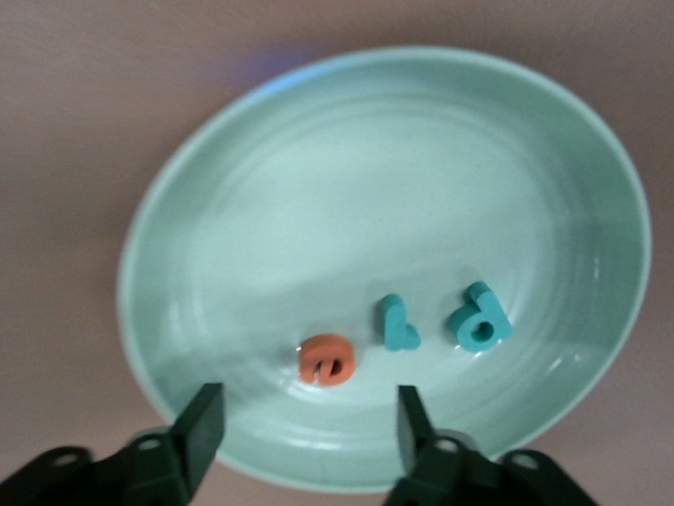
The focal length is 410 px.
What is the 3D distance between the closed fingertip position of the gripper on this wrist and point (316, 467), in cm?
6.3

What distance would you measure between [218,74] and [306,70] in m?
0.037

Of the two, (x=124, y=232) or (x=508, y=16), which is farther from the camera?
(x=124, y=232)

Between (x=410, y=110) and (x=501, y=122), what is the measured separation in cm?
3.2

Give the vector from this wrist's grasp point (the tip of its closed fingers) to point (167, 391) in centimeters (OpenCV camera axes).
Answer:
(-6.0, -0.4, 0.3)

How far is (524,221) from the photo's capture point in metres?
0.162

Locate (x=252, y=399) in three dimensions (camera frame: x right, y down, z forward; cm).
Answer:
(-4.1, 6.7, 19.0)

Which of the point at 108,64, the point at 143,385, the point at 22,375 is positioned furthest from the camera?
the point at 22,375

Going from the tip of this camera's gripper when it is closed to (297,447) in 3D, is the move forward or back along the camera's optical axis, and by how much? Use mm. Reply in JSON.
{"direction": "forward", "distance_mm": 39}

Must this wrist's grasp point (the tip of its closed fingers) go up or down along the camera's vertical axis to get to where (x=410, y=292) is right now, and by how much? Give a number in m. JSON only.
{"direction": "up", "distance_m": 0.044}

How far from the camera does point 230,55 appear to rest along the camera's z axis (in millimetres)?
131

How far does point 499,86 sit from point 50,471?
0.162 meters

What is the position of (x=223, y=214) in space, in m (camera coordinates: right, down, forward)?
(-0.041, -0.014, 0.146)

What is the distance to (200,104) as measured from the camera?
0.448 feet

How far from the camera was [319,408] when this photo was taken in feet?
0.656

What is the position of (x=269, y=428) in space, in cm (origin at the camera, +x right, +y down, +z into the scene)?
(-3.4, 8.4, 19.7)

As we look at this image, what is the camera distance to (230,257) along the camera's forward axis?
0.156 m

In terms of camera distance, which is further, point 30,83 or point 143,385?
point 143,385

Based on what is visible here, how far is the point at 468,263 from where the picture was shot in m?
0.170

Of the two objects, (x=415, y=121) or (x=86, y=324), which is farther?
(x=86, y=324)

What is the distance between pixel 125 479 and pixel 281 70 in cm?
12.6

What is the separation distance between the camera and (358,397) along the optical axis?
7.92 inches

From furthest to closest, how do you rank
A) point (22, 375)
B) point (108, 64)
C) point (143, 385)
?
point (22, 375)
point (143, 385)
point (108, 64)

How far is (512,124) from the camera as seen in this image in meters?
0.137

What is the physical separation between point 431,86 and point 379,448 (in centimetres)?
17.4

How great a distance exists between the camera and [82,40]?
0.411ft

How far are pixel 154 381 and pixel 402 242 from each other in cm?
11.3
